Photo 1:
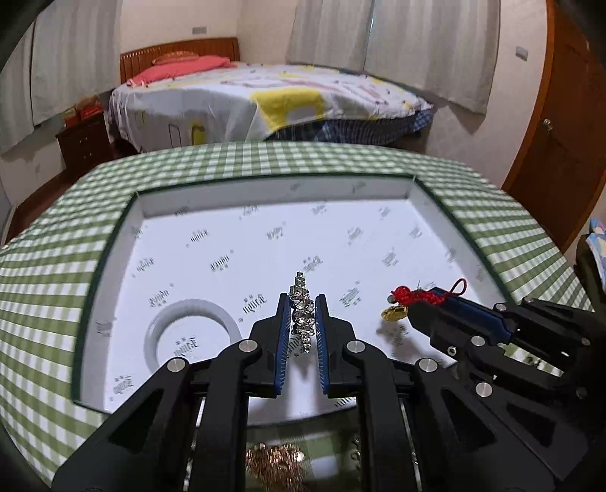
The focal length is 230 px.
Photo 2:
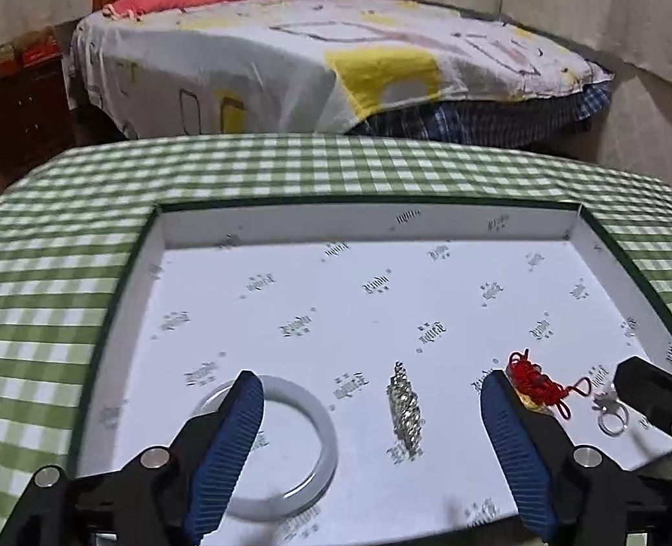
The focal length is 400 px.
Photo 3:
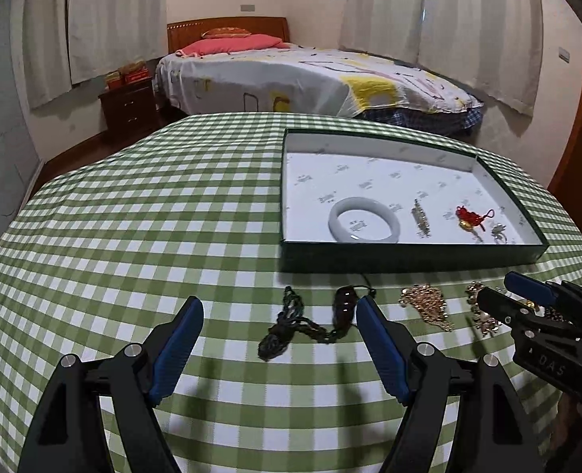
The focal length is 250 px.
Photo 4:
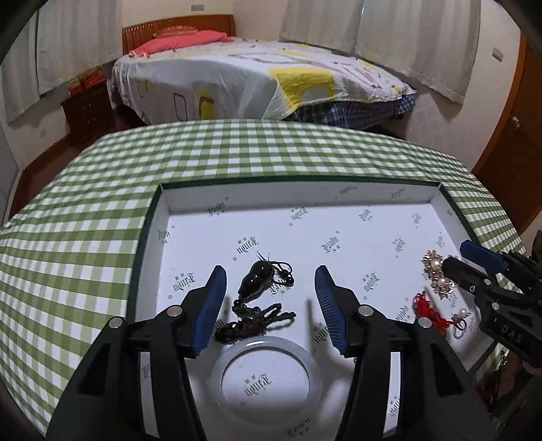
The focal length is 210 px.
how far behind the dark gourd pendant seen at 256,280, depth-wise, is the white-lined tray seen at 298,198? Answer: 58 millimeters
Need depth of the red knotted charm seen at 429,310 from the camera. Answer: 125 millimeters
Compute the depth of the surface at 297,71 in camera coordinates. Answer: 376 millimeters
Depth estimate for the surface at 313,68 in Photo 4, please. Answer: 425 millimeters
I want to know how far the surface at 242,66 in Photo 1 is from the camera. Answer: 1665 millimeters
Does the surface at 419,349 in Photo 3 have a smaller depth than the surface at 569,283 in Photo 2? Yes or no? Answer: yes
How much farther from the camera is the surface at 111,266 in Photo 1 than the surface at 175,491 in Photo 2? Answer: 77 millimeters
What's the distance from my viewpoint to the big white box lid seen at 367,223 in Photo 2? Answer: 278 millimeters
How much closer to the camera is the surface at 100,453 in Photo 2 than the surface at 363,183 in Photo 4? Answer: 50 millimeters
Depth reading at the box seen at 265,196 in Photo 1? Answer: 239 millimeters
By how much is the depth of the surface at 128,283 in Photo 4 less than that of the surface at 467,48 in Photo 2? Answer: 631 millimeters
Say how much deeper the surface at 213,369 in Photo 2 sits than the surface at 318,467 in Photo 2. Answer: 42 millimeters
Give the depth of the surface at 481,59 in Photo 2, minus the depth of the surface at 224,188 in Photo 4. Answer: 547 millimeters
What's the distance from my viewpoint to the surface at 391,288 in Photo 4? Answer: 152 millimeters
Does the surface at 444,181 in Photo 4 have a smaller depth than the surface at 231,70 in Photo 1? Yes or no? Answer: yes
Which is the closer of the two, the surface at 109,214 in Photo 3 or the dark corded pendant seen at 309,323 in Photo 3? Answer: the dark corded pendant seen at 309,323 in Photo 3
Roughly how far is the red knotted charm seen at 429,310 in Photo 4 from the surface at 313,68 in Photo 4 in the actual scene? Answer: 549 millimeters
